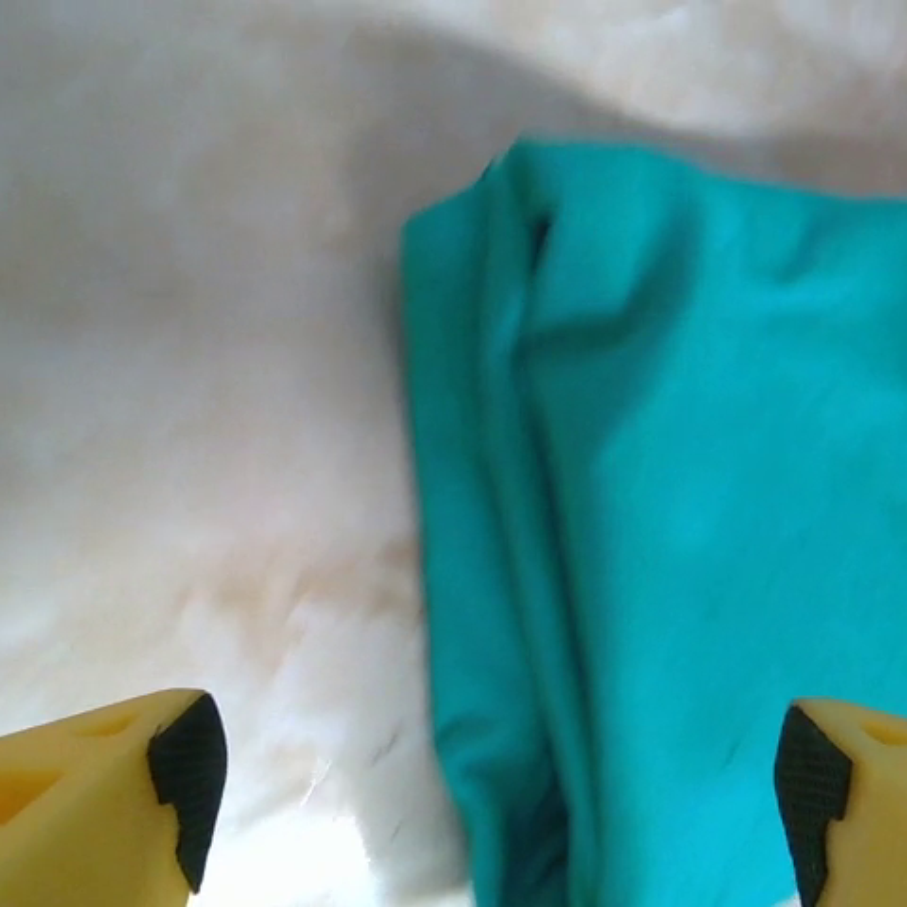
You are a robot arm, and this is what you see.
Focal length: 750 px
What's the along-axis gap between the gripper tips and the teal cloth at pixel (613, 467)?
0.060m.
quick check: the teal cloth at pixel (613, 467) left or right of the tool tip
Right, judging by the image.
